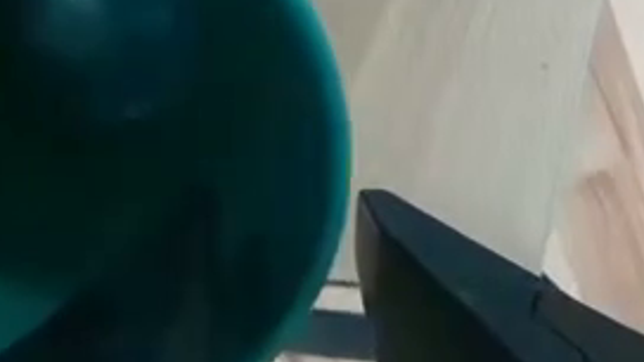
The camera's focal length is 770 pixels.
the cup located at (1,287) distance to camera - 120 mm
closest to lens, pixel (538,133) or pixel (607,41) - pixel (538,133)
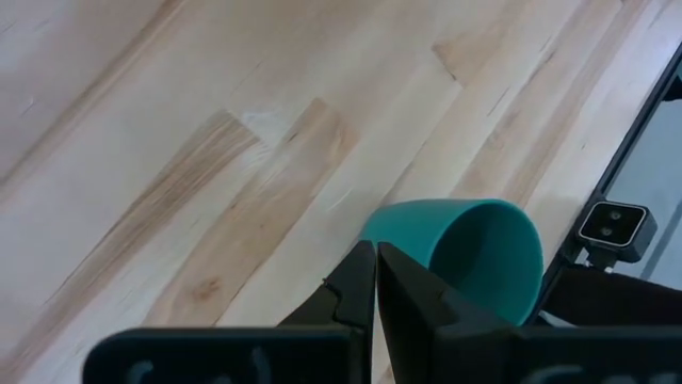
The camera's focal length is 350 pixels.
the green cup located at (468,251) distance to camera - 230 mm
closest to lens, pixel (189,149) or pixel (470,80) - pixel (189,149)
